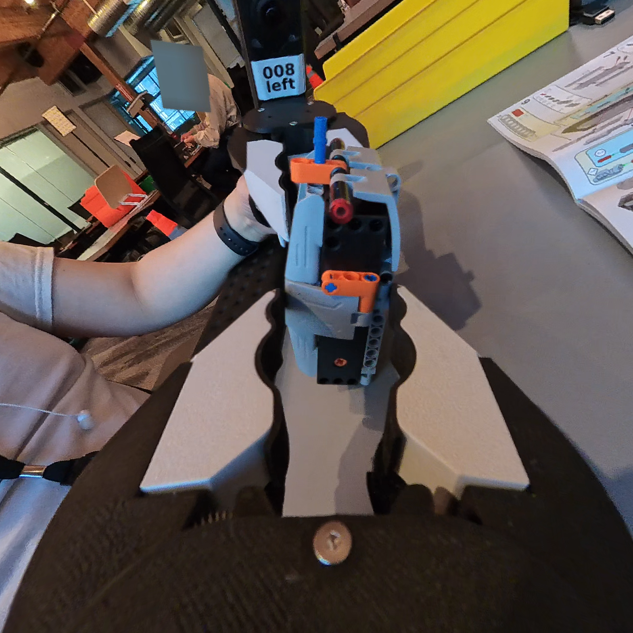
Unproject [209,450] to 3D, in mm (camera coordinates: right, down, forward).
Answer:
(-22, 28, 70)

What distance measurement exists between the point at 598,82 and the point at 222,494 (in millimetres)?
375

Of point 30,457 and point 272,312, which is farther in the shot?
point 30,457

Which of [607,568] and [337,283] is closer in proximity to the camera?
[607,568]

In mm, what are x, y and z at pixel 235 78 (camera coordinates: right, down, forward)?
(-709, -2097, 2927)

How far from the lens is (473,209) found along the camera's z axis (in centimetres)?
23.7

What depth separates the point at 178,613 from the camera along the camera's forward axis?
4.5cm

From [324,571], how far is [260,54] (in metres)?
0.29

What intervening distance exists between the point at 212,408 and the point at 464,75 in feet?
1.53

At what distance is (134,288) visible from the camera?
0.42 metres

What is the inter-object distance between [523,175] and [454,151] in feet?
0.34

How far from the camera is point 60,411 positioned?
326mm

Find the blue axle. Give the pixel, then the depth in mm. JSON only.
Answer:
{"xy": [320, 138], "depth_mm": 124}

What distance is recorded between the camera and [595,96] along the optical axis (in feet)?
0.76

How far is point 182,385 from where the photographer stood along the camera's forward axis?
8.7cm

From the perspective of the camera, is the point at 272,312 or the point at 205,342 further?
the point at 205,342

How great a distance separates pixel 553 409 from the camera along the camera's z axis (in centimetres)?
12.6

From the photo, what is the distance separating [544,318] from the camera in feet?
0.50

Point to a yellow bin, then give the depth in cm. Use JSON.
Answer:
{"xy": [454, 46], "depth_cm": 35.0}
